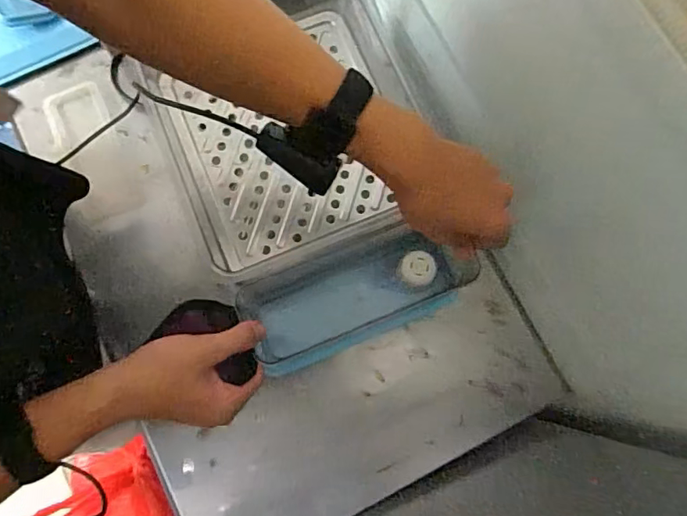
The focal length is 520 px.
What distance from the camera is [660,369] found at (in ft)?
1.997

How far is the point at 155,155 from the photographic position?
753 mm

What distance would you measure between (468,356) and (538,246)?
0.169 metres

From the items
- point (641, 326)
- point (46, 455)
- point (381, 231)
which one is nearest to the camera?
point (46, 455)

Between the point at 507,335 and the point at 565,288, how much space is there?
9.6 centimetres

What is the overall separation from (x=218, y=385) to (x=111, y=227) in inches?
16.51

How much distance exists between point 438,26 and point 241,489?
0.602m

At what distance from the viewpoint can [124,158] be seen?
0.747 metres

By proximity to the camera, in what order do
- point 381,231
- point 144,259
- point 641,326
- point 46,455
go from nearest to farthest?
1. point 46,455
2. point 381,231
3. point 641,326
4. point 144,259

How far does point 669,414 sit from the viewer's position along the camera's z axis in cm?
59.8

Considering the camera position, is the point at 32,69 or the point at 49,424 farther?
the point at 32,69

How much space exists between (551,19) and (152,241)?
1.914ft

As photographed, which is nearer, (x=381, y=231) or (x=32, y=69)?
(x=381, y=231)

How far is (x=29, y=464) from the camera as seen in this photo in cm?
38.3

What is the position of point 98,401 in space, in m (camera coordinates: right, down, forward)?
(-0.190, 0.111, 0.399)

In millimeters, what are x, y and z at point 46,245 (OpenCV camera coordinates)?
(-309, -13, 534)

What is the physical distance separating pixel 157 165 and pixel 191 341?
1.335ft

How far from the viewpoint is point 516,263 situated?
26.75 inches

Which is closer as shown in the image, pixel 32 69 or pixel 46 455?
pixel 46 455

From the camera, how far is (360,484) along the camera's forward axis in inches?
25.71

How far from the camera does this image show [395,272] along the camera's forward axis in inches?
22.79

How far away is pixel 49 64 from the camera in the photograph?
0.760m

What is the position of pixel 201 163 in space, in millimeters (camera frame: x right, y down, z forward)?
(-159, -105, 577)
